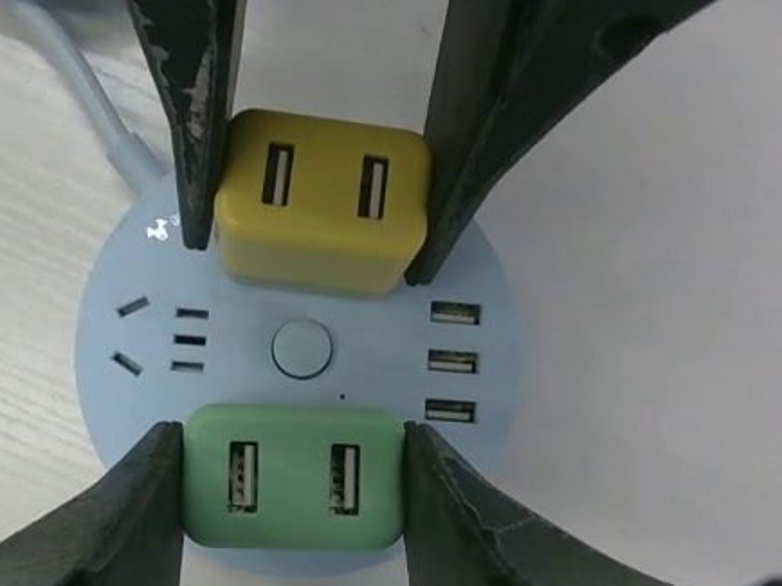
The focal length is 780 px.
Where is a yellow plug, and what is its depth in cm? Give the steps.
Pixel: (325, 179)
Endpoints: (218, 191), (425, 215)
Size in pixels = sqrt((425 - 218)^2 + (215 - 191)^2) = 208 px
Real size: about 3.8 cm
Depth = focal length * real size / size in pixels = 780 * 3.8 / 208 = 14.2 cm
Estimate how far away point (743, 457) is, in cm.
23.4
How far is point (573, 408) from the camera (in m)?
0.229
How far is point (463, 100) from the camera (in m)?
0.129
